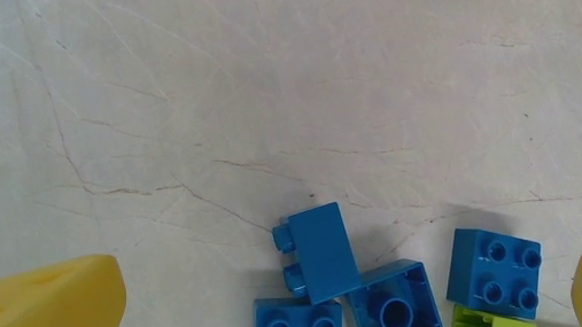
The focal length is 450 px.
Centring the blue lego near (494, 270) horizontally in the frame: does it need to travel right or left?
Left
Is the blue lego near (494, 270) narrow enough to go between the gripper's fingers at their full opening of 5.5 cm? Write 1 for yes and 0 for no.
1
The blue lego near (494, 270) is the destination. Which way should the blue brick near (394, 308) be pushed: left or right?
Right
